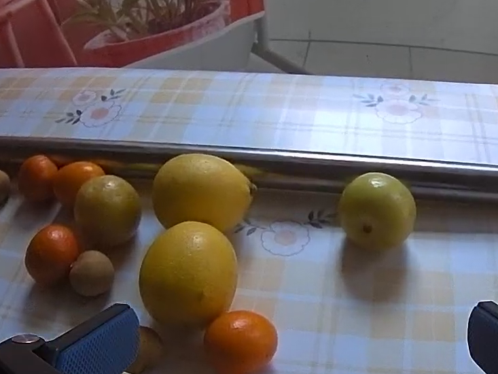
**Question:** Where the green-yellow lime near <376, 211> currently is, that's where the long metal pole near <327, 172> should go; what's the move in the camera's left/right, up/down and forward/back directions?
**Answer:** right 0.027 m, down 0.024 m, back 0.045 m

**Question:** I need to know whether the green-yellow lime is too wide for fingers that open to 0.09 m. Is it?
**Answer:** no

